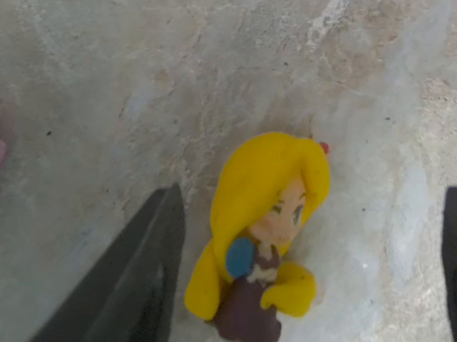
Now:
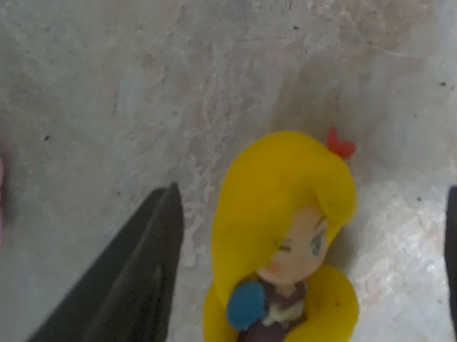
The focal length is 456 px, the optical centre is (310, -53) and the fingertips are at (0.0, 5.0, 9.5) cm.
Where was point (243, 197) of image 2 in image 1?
[254, 161]
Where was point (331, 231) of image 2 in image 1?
[306, 212]
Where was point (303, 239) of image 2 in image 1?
[290, 204]
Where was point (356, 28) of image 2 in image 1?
[330, 70]
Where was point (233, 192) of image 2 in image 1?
[242, 159]
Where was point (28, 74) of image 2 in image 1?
[46, 73]
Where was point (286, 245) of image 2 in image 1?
[279, 205]
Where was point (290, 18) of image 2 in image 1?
[282, 56]
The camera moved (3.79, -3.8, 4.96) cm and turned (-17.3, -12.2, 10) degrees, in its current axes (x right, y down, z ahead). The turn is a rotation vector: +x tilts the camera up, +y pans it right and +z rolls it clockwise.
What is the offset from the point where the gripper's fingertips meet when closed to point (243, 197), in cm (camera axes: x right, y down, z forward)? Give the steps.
Same point in image 1: (254, 161)
Lens distortion: small
With the camera's turn undone = (254, 161) rotated by (17.3, 12.2, -10) degrees = (376, 8)
Parallax in y = 8 - 197 = -189 px
Pixels from centre = 8 - (-53) = 61 px
Depth = (focal length * move down - pixels from centre * move ahead) / parallax = (456 * (-3.8) - 61 * 4.96) / (-189) = (-1732.8 - 302.56) / (-189) = -2035.36 / (-189) = 10.8 cm
Right of the camera: about -1.6 cm
Down from the camera: about 5.6 cm
From the fingertips = (right, down, depth) - fingertips = (-1.6, 5.6, 10.8) - (0.0, 5.0, 9.5) = (-1.6, 0.6, 1.3) cm
Between the fingers? maybe
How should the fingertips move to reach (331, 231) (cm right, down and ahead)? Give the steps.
Same point in image 1: (306, 212)
Lens distortion: small
With the camera's turn undone = (306, 212) rotated by (17.3, 12.2, -10) degrees = (431, 45)
Parallax in y = 45 - 231 = -186 px
Pixels from centre = 45 - (-53) = 98 px
Depth = (focal length * move down - pixels from centre * move ahead) / parallax = (456 * (-3.8) - 98 * 4.96) / (-186) = (-1732.8 - 486.08) / (-186) = -2218.88 / (-186) = 11.9 cm
Right of the camera: about 0.6 cm
Down from the camera: about 7.0 cm
From the fingertips = (right, down, depth) - fingertips = (0.6, 7.0, 11.9) - (0.0, 5.0, 9.5) = (0.6, 2.0, 2.4) cm
Between the fingers? no
